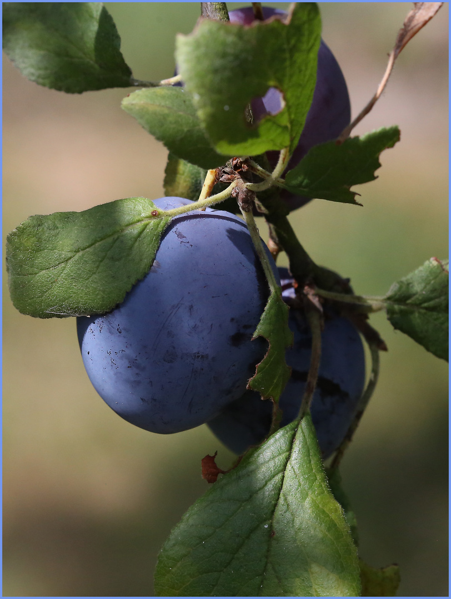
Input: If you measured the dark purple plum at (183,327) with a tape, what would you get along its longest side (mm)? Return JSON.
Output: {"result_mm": 40}
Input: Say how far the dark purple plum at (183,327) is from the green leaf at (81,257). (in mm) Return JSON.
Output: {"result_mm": 21}
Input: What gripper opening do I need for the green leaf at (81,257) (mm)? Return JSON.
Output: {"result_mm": 19}
